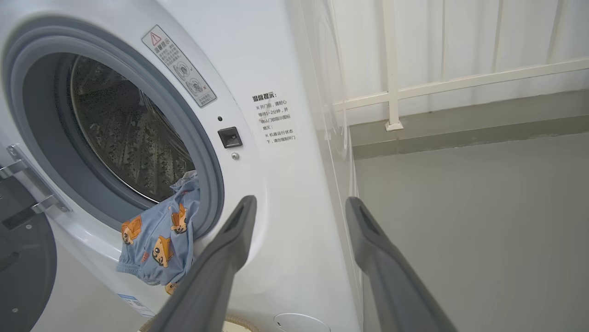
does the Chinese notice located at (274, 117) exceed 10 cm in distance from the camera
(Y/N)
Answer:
Y
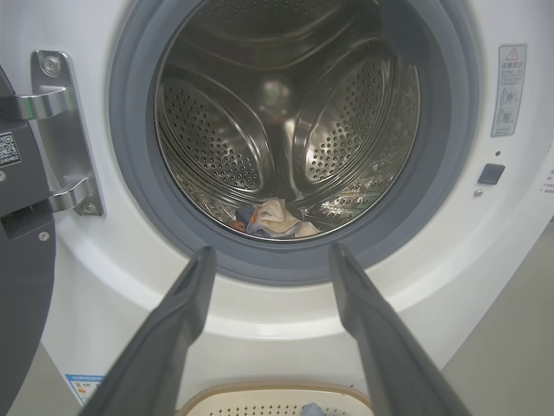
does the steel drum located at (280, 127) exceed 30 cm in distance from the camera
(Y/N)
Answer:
Y
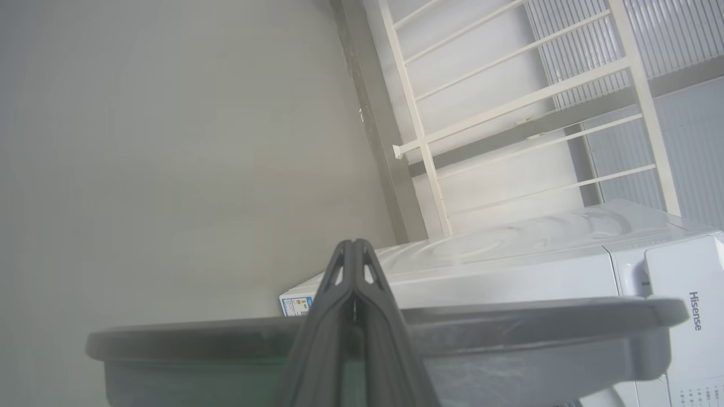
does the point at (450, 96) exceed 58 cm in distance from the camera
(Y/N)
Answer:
Y
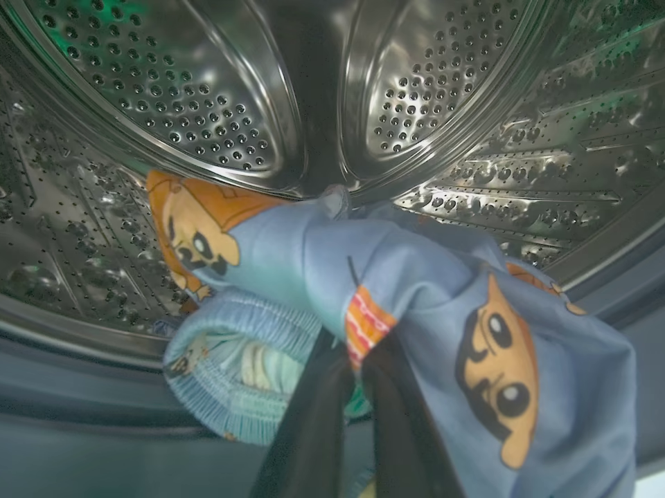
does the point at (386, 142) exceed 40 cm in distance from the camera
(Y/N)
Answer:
N
